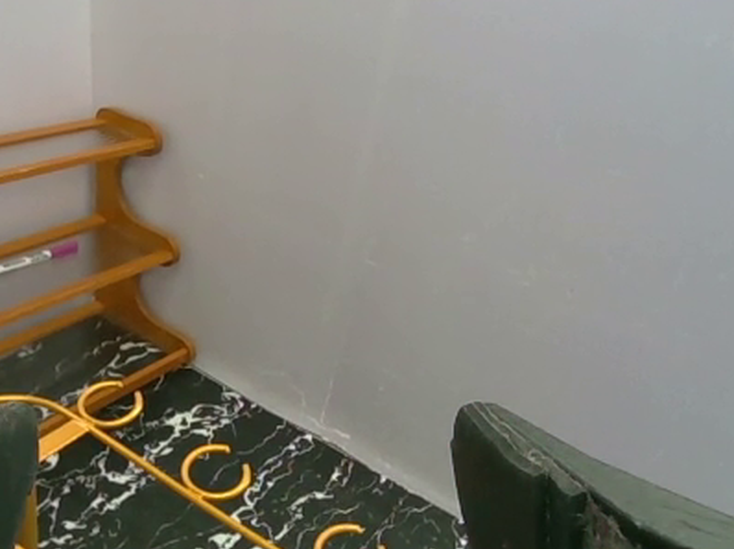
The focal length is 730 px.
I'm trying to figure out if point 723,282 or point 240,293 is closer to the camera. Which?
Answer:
That's point 723,282.
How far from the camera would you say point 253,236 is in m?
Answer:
Approximately 0.856 meters.
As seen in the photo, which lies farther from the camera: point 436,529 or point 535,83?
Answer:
My answer is point 436,529.
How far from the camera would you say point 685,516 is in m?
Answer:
Roughly 0.089 meters from the viewpoint.
